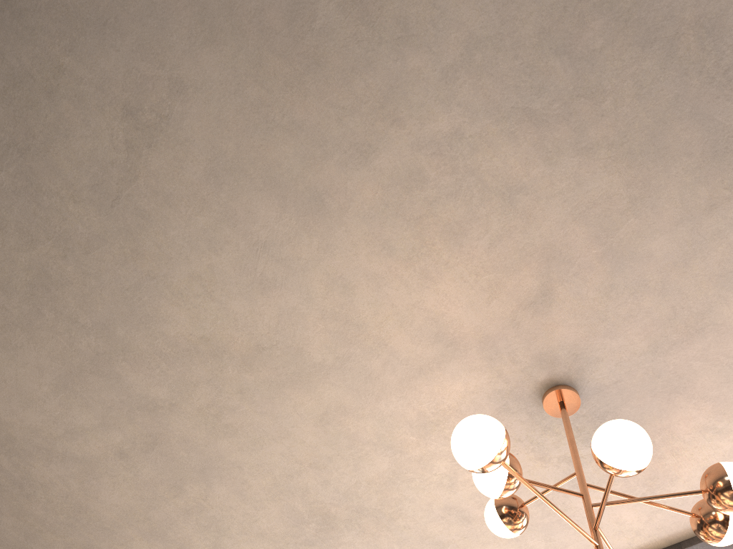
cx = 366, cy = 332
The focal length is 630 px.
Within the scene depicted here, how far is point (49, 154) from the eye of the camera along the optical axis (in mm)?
2627

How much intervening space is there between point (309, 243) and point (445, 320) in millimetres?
695

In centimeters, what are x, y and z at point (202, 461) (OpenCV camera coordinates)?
(-90, 71, 346)

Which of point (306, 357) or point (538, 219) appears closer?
point (538, 219)

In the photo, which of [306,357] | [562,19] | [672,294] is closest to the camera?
[562,19]

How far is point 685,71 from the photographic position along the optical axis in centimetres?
222

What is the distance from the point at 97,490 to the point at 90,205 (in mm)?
1781

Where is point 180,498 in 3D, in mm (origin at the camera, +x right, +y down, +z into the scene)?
(-1066, 955, 3628)

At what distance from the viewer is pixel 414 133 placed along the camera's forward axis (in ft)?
7.96

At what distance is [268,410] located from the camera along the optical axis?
3218 millimetres

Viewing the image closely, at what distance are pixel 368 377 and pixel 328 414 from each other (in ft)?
1.04

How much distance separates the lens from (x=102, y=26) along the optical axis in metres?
2.35

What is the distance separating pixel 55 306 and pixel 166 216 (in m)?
0.79

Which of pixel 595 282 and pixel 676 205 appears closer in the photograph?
pixel 676 205

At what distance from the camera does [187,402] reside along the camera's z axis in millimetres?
3249

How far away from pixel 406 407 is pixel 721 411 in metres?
1.46

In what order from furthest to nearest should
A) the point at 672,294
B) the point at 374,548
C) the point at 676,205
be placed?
the point at 374,548 > the point at 672,294 > the point at 676,205

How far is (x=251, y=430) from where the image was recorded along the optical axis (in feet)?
10.8

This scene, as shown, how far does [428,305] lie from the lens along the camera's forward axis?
281cm

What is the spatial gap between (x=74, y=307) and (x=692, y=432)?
300cm

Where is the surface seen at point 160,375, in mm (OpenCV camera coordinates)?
(-1034, 218, 3175)

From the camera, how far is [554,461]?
319cm

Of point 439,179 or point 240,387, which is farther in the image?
point 240,387
